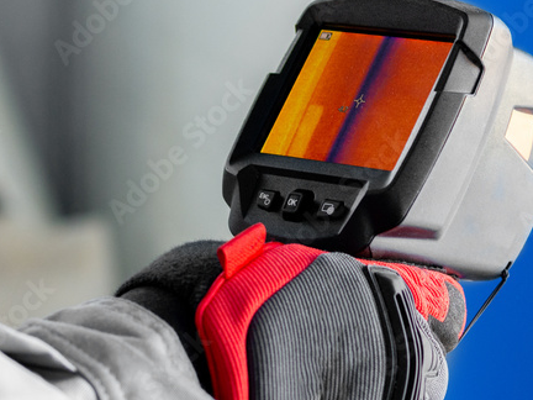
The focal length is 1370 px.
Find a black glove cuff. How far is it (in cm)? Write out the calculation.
Location: (178, 294)
Opposite edges: (173, 250), (205, 389)
Size in pixels = √((205 - 173)² + (389 - 250)²) = 143 px
Real size ≈ 5.1 cm
Distance from the camera = focal length · real size / size in pixels = 1370 · 5.1 / 143 = 48.9 cm
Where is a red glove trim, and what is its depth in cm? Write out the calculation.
Location: (242, 308)
Opposite edges: (217, 399), (264, 229)
Size in pixels = √((264 - 217)² + (399 - 229)²) = 176 px
Real size ≈ 6.0 cm
Distance from the camera = focal length · real size / size in pixels = 1370 · 6.0 / 176 = 46.7 cm
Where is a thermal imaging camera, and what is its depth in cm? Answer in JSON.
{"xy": [390, 190], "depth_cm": 54.5}
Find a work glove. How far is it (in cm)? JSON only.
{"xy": [315, 379], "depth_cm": 48.0}
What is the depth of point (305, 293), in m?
0.489
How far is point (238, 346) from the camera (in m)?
0.457
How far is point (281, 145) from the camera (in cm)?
58.7
